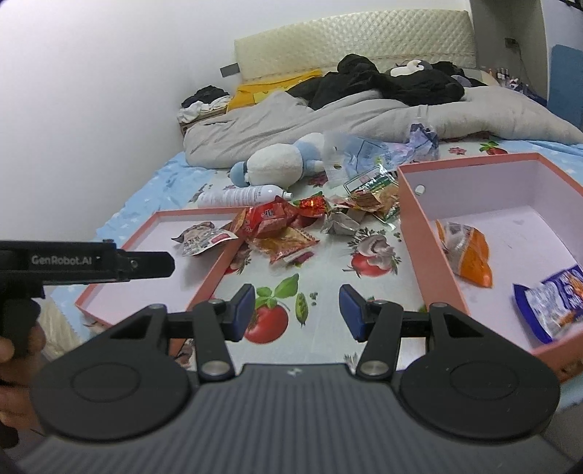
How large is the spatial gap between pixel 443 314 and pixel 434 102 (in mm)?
903

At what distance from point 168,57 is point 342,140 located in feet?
6.161

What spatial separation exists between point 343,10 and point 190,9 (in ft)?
4.185

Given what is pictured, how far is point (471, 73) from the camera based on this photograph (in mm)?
1240

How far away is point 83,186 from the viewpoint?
1.084 m

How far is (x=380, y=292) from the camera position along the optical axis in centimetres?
36.0

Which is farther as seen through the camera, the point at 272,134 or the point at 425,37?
the point at 425,37

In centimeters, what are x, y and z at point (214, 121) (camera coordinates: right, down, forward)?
(-41.7, -52.2, 124.7)

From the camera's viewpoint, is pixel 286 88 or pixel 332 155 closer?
pixel 332 155

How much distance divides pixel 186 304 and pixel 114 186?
1.288 m

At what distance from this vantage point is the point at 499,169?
1.239ft

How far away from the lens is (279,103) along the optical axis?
3.590 ft

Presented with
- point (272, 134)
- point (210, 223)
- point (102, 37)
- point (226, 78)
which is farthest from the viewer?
point (226, 78)

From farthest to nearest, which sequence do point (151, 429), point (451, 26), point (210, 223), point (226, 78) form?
point (226, 78) > point (451, 26) > point (210, 223) > point (151, 429)

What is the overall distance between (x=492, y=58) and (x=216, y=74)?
228.3cm

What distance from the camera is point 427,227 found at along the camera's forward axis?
27.4cm

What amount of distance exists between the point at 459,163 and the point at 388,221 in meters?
0.170

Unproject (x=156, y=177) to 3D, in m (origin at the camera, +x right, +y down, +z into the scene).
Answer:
(-0.590, -0.201, 1.016)

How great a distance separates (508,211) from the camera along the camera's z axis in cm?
41.0

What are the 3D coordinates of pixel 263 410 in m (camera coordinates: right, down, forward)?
(-0.006, 0.036, 0.043)

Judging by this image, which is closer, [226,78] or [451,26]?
[451,26]

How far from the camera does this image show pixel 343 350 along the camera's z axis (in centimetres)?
30.1

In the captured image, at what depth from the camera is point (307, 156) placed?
2.054ft
